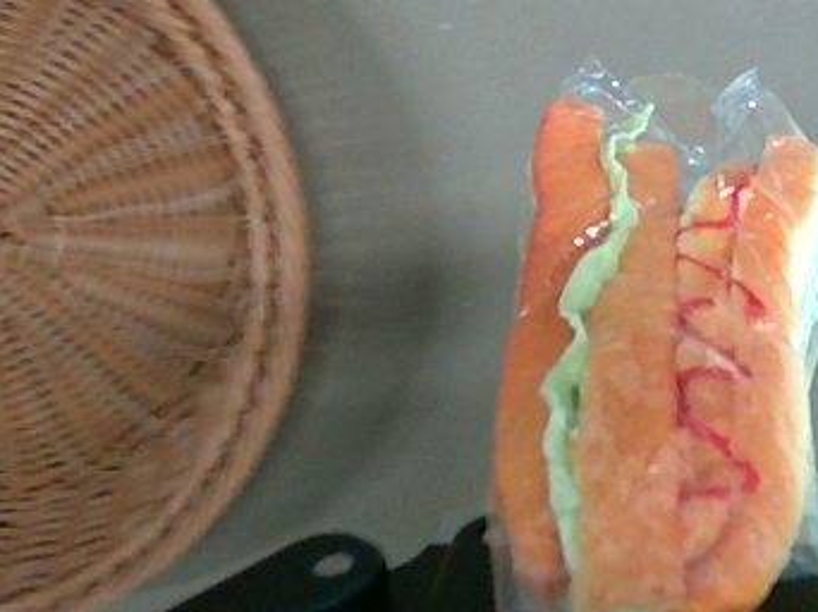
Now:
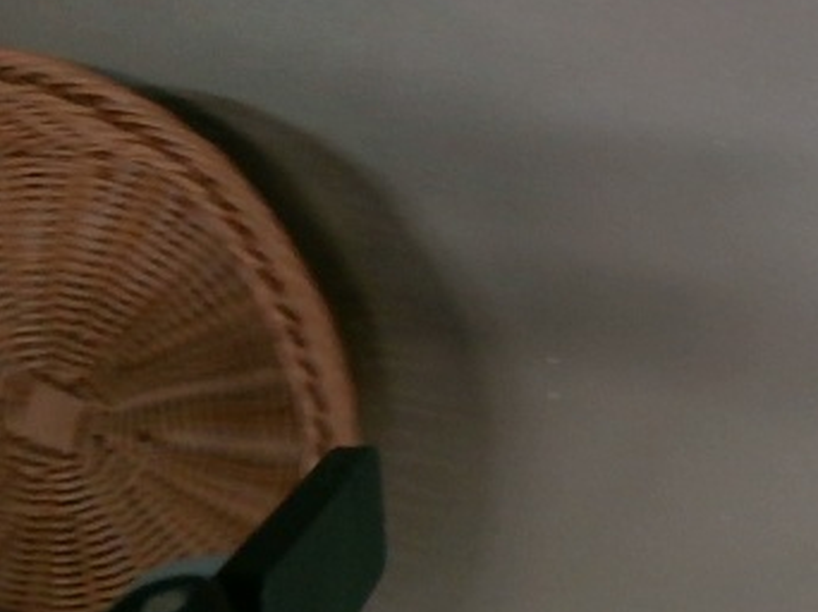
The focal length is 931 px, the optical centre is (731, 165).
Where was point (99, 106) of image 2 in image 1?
out of view
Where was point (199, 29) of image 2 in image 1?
out of view
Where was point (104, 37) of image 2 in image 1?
out of view
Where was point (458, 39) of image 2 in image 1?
out of view
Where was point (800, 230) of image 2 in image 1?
out of view
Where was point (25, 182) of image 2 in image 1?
out of view
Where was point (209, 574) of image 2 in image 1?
on the gripper
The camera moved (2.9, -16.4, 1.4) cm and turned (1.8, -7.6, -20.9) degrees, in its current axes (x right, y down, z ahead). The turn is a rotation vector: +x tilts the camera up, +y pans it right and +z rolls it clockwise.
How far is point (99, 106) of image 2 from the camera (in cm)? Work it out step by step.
Same point in image 1: out of view, so can't triangulate
Depth ≈ 32.2 cm
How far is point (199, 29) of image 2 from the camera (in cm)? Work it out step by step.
Same point in image 1: out of view, so can't triangulate
Depth ≈ 37.5 cm
